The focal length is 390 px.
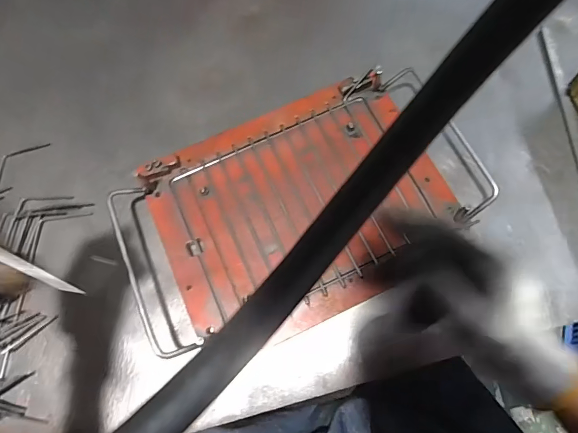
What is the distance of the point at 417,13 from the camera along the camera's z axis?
1.687 ft

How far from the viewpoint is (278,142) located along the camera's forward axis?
45.5 cm

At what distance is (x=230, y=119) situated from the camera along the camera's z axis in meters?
0.487

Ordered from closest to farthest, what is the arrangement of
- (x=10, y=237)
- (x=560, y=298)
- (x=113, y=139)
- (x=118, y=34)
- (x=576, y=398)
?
(x=576, y=398) → (x=560, y=298) → (x=10, y=237) → (x=113, y=139) → (x=118, y=34)

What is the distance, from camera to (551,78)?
0.459 m

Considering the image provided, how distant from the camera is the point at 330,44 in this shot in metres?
0.519

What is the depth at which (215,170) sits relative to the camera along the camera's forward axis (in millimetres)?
450

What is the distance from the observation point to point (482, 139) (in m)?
0.449

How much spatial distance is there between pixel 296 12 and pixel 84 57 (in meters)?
0.287

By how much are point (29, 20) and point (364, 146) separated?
1.620ft

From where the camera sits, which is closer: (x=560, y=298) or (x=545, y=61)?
(x=560, y=298)

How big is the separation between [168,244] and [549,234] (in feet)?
1.326

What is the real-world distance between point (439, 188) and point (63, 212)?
0.416 metres

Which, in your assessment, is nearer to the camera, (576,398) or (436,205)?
(576,398)

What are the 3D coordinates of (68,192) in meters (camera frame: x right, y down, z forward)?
(-0.251, -0.027, 0.468)

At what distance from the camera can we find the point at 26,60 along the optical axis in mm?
545

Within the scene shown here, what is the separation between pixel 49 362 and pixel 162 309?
11.7cm

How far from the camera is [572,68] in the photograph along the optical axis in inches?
18.27

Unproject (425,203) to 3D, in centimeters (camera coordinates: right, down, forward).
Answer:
(14.7, -1.4, 41.6)

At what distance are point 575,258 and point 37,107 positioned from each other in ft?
2.135

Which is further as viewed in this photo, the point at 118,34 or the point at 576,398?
the point at 118,34

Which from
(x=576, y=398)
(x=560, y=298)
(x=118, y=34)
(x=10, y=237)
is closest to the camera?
(x=576, y=398)

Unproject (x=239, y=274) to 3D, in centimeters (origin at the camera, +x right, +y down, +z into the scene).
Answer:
(-4.9, 5.9, 40.7)
